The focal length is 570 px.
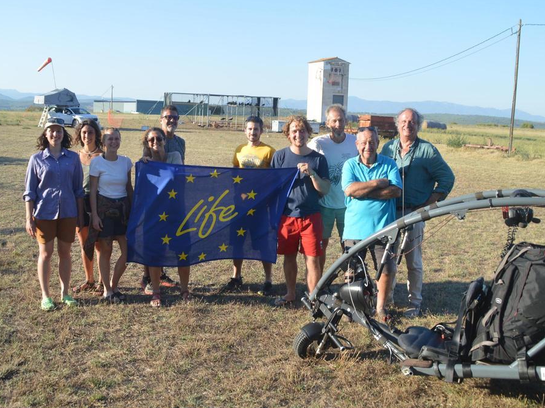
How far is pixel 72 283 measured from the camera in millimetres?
6943

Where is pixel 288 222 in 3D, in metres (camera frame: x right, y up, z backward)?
(0.18, -0.20, -6.18)

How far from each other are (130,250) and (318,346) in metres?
2.39

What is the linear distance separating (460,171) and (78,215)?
17979mm

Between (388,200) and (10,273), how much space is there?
15.5 ft

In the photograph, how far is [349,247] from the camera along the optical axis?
558 centimetres

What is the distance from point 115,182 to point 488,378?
403 cm

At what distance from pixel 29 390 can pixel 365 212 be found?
11.0 ft

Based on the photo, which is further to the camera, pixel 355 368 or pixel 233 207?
pixel 233 207

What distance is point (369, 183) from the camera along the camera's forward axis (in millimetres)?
5414

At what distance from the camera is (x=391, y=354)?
4.80 meters

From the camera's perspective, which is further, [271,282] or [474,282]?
[271,282]

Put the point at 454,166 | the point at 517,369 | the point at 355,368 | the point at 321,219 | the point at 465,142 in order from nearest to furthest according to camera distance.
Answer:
1. the point at 517,369
2. the point at 355,368
3. the point at 321,219
4. the point at 454,166
5. the point at 465,142

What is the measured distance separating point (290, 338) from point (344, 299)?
91 centimetres

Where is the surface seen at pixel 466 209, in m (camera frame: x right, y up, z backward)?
(1.35, -0.04, -3.99)

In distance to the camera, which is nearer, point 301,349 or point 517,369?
point 517,369

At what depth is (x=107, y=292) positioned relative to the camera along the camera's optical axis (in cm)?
623

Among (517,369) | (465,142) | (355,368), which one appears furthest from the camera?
(465,142)

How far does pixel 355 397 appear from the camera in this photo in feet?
14.4

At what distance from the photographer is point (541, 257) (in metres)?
4.00

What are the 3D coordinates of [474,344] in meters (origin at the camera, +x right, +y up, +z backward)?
(1.48, -1.03, -4.23)

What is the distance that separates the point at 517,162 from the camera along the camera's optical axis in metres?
26.9

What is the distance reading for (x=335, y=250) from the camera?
9.25 meters
